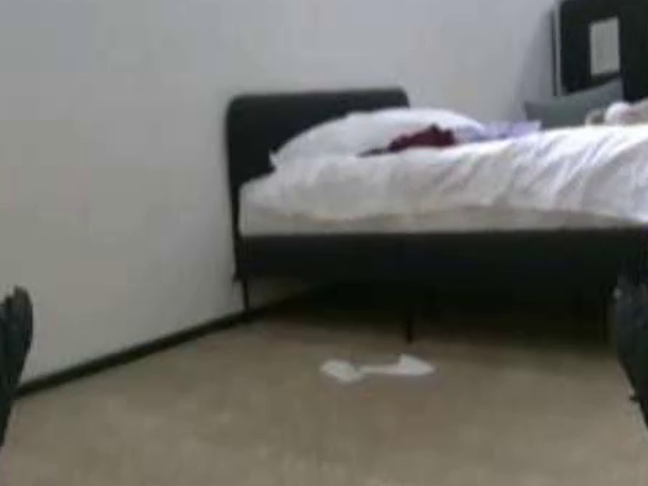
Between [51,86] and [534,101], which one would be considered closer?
[51,86]

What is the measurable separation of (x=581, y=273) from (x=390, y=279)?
78.3cm

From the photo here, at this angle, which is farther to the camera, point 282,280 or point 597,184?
point 282,280

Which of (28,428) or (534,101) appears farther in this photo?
(534,101)

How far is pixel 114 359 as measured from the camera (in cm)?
288.7

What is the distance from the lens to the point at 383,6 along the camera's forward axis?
14.075 feet

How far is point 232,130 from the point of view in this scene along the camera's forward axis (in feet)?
11.189

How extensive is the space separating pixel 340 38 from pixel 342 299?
1115 millimetres

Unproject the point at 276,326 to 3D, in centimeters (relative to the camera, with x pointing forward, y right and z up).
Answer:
(327.1, -22.5, -29.1)

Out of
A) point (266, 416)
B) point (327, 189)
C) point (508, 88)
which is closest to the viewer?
point (266, 416)

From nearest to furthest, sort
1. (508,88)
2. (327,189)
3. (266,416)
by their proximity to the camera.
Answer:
(266,416) < (327,189) < (508,88)

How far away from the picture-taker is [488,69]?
512.1cm

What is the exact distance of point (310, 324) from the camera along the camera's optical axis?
325.8 centimetres

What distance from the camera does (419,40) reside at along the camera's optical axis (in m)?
4.551

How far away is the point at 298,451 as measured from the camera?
186.1 cm

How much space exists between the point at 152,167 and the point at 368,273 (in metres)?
0.997

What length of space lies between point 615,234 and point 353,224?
1.029 meters

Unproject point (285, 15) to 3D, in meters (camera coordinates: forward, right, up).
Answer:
(3.705, -0.207, 0.866)

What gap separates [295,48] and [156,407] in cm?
187.3

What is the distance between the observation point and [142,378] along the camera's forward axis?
8.922ft

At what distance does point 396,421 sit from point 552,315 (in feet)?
3.787

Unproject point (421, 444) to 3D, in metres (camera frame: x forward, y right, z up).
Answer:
(1.818, 0.245, -0.388)

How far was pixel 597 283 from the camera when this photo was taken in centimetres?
228.5
